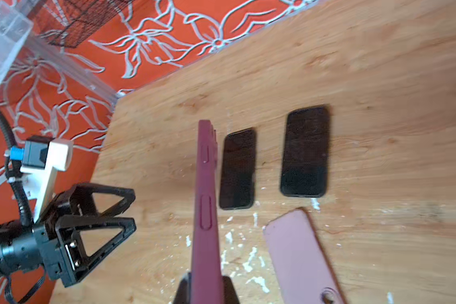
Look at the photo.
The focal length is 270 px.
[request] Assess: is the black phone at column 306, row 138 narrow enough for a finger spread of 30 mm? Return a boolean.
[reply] false
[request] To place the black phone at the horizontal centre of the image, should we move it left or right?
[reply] left
